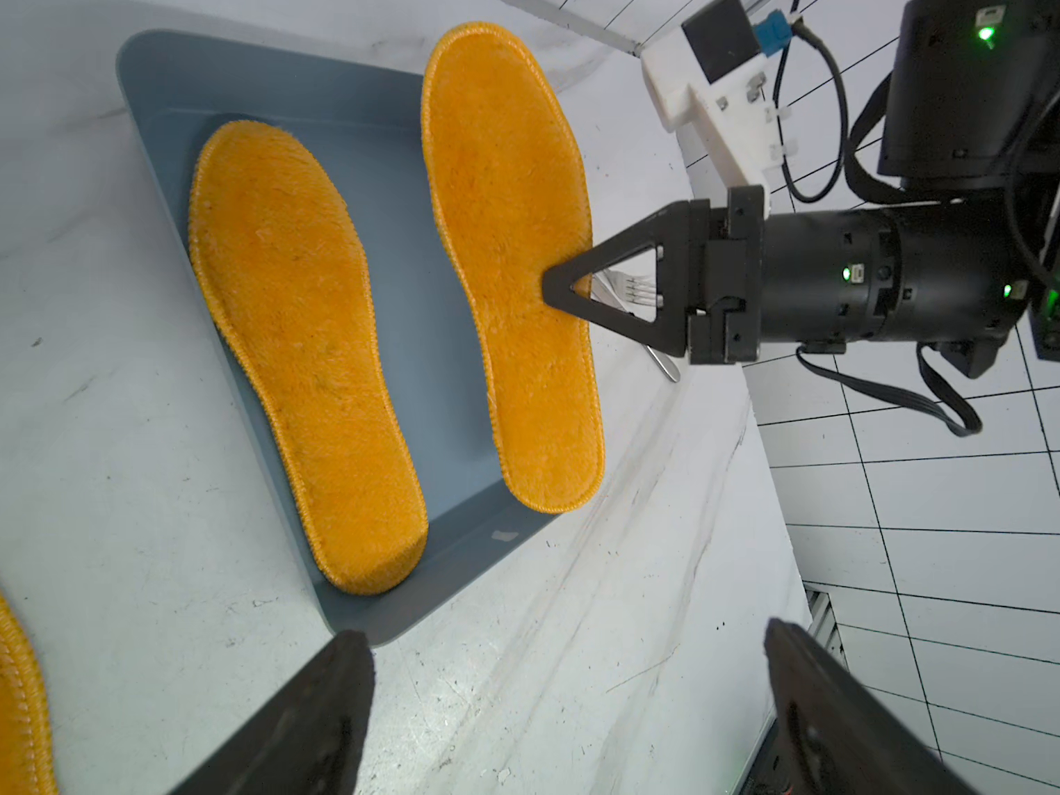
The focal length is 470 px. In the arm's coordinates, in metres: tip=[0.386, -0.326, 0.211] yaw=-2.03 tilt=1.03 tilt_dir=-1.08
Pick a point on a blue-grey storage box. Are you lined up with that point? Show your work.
Blue-grey storage box: at (197, 83)
Going straight down, the gripper lands at: (281, 581)
Offset right in the picture ≈ -0.075 m
Offset up in the picture ≈ 0.211 m
Picture right, in the arm's axes = (cos(yaw), sin(yaw)) = (cos(-2.03), sin(-2.03)) = (-0.443, -0.896)
Picture up, in the arm's axes = (-sin(yaw), cos(yaw)) = (0.896, -0.443)
Move = offset right * picture right + offset up * picture up = -0.075 * (-0.443, -0.896) + 0.211 * (0.896, -0.443) = (0.222, -0.026) m
Goal = tip + move = (0.386, -0.326) + (0.222, -0.026) = (0.608, -0.352) m
Distance to move = sqrt(0.222^2 + (-0.026)^2) = 0.224 m
Lined up (within 0.02 m)? 0.224 >= 0.02, so no
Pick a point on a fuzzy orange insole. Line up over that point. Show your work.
Fuzzy orange insole: at (276, 248)
Going straight down, the gripper lands at: (281, 581)
Offset right in the picture ≈ -0.032 m
Offset up in the picture ≈ 0.144 m
Picture right, in the arm's axes = (cos(yaw), sin(yaw)) = (cos(-2.03), sin(-2.03)) = (-0.443, -0.896)
Picture up, in the arm's axes = (-sin(yaw), cos(yaw)) = (0.896, -0.443)
Move = offset right * picture right + offset up * picture up = -0.032 * (-0.443, -0.896) + 0.144 * (0.896, -0.443) = (0.143, -0.035) m
Goal = tip + move = (0.386, -0.326) + (0.143, -0.035) = (0.529, -0.361) m
Distance to move = sqrt(0.143^2 + (-0.035)^2) = 0.147 m
Lined up before the move (within 0.02 m)? 0.147 >= 0.02, so no
